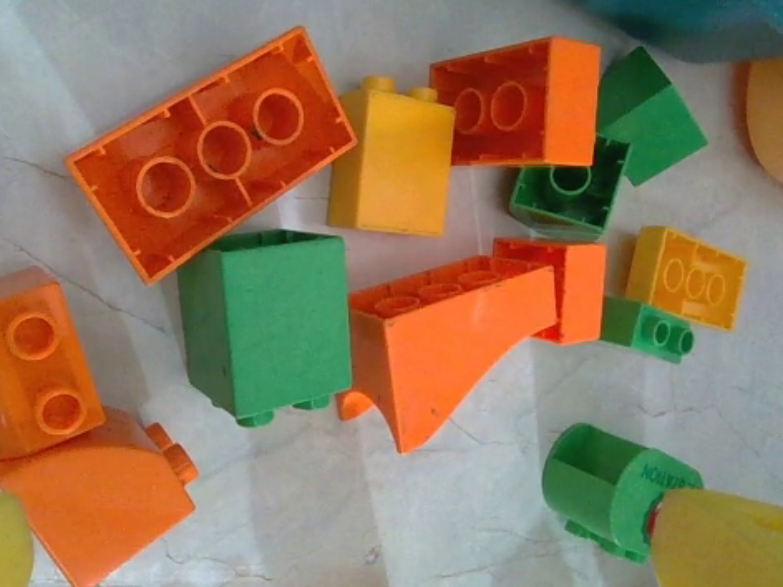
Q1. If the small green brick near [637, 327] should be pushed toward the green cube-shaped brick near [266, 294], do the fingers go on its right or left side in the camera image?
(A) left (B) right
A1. (B) right

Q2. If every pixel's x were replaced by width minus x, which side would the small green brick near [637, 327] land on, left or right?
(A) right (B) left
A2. (B) left

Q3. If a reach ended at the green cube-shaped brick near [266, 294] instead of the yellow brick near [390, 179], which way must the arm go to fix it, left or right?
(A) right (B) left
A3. (A) right

